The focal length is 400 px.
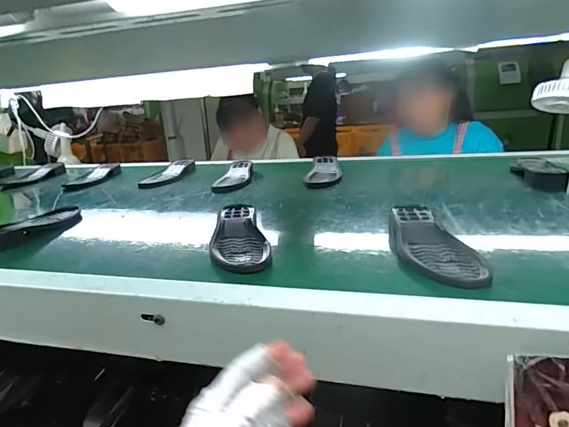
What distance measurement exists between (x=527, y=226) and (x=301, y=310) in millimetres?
386

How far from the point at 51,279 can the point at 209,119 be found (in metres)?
2.02

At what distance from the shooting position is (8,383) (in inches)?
28.99

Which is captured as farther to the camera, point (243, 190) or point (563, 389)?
point (243, 190)

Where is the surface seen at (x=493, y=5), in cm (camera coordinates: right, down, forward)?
(57.5, -57.4, 116.6)

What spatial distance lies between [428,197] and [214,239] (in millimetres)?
403

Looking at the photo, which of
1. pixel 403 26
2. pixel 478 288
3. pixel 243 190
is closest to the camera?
pixel 478 288

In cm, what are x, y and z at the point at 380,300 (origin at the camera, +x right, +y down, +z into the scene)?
(8.9, 8.2, 38.7)

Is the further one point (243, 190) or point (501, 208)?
point (243, 190)

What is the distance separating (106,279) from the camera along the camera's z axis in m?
0.47

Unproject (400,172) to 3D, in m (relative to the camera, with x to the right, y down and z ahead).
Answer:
(0.258, -0.091, 0.929)

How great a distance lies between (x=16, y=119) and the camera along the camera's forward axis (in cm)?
160.0

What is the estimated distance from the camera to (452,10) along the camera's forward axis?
1115 millimetres

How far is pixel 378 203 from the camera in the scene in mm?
738

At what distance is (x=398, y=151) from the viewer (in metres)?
1.62

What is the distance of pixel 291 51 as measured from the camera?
1.15 meters

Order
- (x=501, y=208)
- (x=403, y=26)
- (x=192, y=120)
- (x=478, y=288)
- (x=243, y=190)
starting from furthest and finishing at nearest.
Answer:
(x=192, y=120), (x=403, y=26), (x=243, y=190), (x=501, y=208), (x=478, y=288)

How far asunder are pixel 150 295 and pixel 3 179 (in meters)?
1.24

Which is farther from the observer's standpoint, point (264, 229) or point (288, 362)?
point (264, 229)

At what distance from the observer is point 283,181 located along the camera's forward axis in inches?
36.93

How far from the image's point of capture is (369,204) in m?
0.74

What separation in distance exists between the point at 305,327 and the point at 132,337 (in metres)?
0.20

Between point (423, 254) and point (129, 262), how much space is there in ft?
1.23
